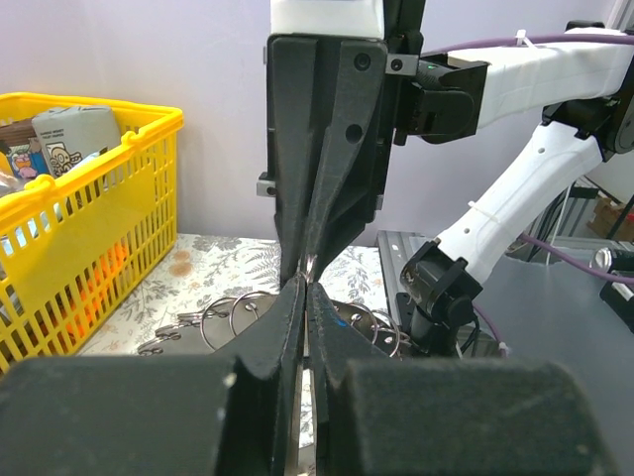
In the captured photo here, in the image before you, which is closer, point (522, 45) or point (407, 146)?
point (522, 45)

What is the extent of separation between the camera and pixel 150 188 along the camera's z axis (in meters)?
0.57

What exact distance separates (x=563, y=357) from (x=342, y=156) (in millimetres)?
532

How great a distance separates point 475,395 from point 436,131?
0.28 metres

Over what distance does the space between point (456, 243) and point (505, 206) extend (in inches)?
2.65

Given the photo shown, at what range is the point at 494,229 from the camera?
441 millimetres

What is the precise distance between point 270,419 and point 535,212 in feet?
1.54

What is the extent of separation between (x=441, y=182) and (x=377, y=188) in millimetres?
554

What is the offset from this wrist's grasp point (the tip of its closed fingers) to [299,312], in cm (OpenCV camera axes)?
(-0.1, 0.2, -4.1)

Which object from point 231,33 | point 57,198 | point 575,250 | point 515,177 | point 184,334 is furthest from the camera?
point 575,250

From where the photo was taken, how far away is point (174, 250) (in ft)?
2.32

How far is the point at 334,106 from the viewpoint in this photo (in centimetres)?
17.4

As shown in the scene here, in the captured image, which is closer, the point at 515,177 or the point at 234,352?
the point at 234,352

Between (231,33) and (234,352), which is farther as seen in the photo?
(231,33)

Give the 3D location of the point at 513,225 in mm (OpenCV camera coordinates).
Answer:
(233, -18, 441)

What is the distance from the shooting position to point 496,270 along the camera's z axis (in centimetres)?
70.2

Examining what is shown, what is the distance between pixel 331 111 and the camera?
177 mm

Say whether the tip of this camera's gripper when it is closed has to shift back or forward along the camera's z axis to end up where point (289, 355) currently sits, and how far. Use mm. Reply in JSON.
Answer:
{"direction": "back", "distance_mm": 70}

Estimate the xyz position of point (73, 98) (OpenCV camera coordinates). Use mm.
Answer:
(-391, -237, 638)

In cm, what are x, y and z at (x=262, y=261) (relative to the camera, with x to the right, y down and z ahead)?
(-8.4, 3.5, 69.2)

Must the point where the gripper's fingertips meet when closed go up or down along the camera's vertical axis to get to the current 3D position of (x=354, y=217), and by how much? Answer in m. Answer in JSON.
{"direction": "up", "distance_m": 0.031}

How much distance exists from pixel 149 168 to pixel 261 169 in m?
0.21

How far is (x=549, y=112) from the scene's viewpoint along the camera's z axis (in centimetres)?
43.3

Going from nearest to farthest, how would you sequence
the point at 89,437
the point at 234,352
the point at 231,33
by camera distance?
the point at 89,437 < the point at 234,352 < the point at 231,33

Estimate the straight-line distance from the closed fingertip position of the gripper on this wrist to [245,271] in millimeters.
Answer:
526

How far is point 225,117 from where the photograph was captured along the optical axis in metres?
0.67

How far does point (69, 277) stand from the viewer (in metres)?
0.45
